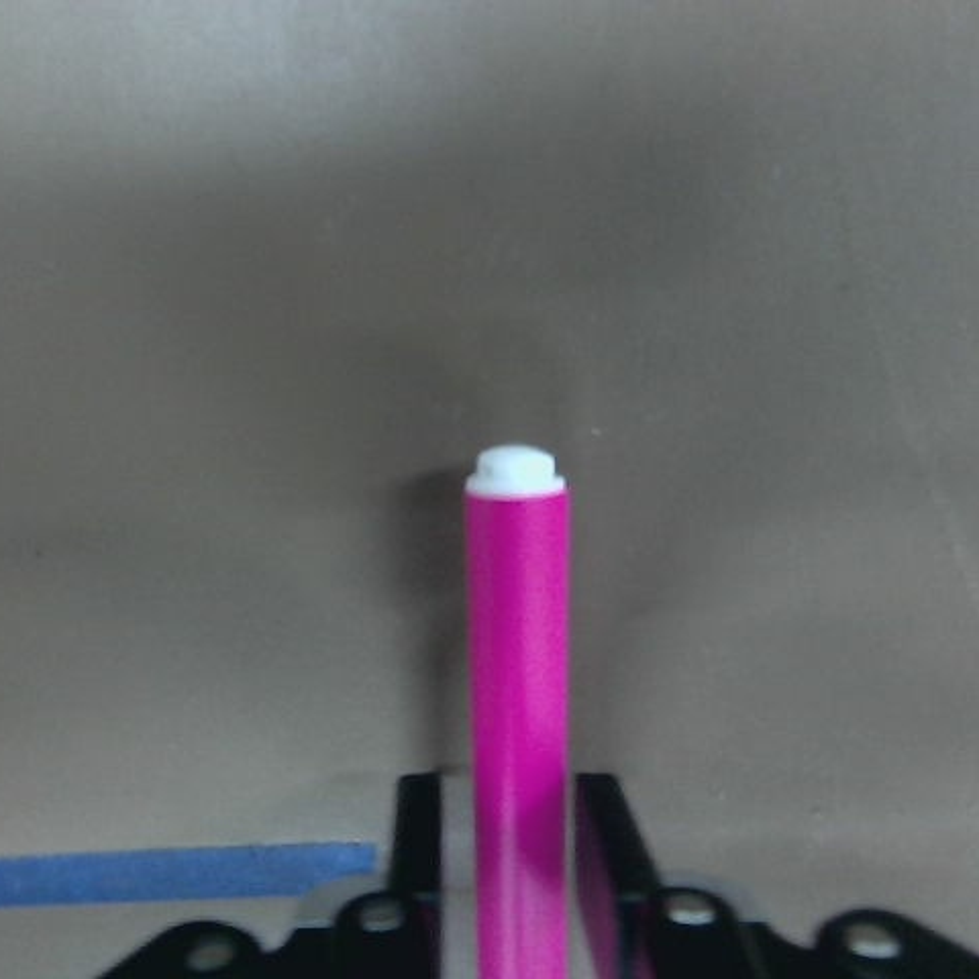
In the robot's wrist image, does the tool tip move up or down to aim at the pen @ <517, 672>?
That's a move up.
